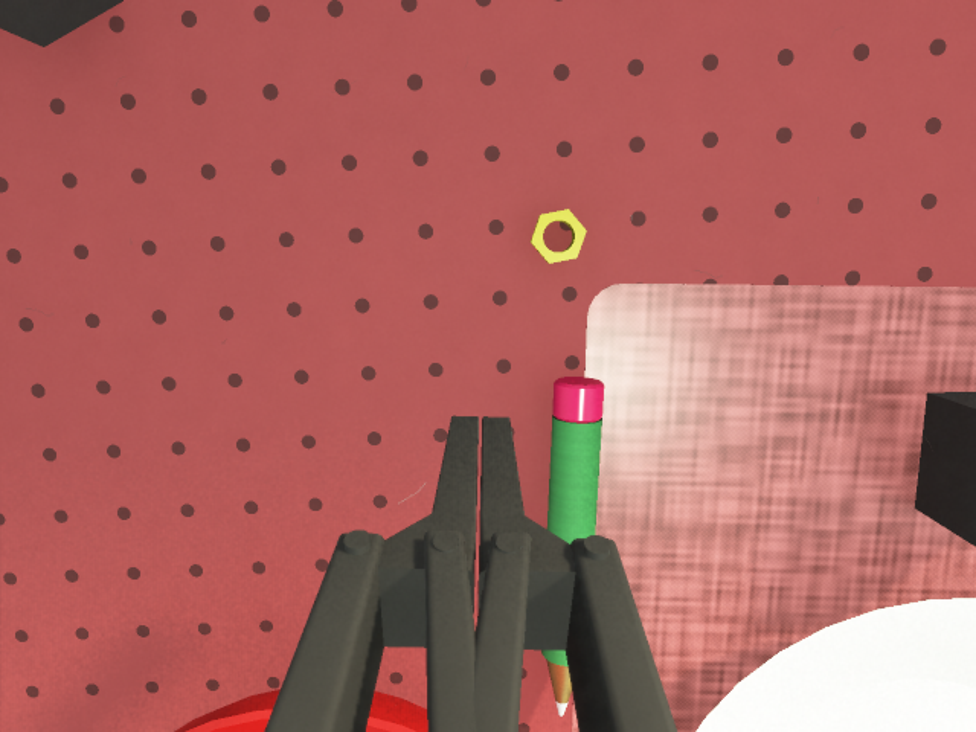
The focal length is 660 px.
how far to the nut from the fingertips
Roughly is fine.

9 cm

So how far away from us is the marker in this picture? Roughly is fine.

22 cm

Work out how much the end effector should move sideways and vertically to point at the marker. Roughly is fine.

right 3 cm, down 5 cm

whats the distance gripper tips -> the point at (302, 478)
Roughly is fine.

11 cm

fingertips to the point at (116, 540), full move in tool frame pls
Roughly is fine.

left 14 cm, down 8 cm, forward 6 cm

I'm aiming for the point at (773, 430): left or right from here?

right

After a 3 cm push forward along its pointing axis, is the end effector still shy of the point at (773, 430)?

yes

